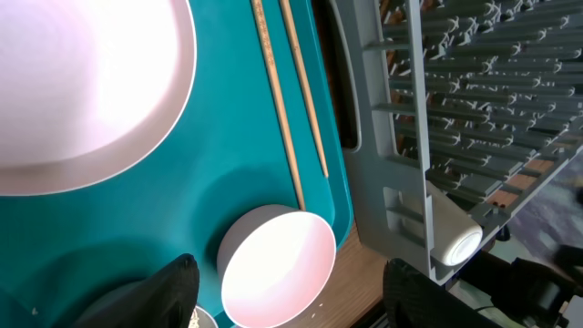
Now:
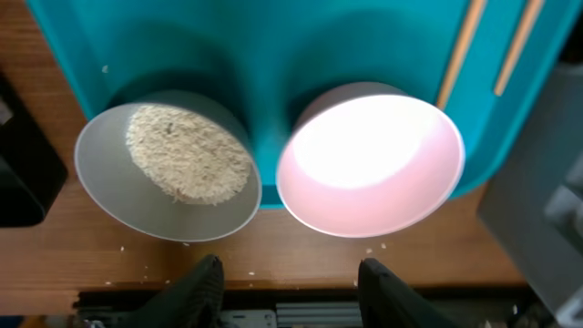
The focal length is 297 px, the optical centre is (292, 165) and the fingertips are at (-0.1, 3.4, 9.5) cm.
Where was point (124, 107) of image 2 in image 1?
out of view
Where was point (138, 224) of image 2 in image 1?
out of view
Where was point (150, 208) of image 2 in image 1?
out of view
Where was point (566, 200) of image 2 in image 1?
[393, 217]
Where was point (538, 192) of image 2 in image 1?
[380, 218]
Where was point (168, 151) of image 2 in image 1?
out of view
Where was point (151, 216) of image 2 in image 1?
out of view
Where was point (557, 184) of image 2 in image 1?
[385, 211]
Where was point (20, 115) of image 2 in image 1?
out of view
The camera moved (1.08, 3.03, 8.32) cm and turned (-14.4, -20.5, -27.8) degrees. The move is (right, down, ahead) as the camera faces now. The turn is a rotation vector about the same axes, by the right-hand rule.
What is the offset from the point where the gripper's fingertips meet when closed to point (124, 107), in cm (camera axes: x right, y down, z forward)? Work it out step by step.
In image 1: out of view, so can't triangulate
Depth ~ 17.7 cm
Right of the camera = (x - centre x) * depth / focal length = (124 - 292) * 17.7 / 297 = -10.0 cm
Down from the camera = (y - centre y) * depth / focal length = (107 - 165) * 17.7 / 297 = -3.5 cm
Offset = (right, down, depth) - fingertips = (-10.0, -3.5, 17.7) - (-0.1, 3.4, 9.5) = (-9.9, -6.9, 8.2) cm
Is that point where the fingertips would close? no
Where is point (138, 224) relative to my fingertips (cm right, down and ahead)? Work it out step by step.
In image 1: out of view, so can't triangulate
Depth ~ 21.7 cm
Right of the camera = (x - centre x) * depth / focal length = (138 - 292) * 21.7 / 297 = -11.3 cm
Down from the camera = (y - centre y) * depth / focal length = (224 - 165) * 21.7 / 297 = 4.3 cm
Offset = (right, down, depth) - fingertips = (-11.3, 4.3, 21.7) - (-0.1, 3.4, 9.5) = (-11.2, 0.9, 12.2) cm
Is that point where the fingertips would close? no
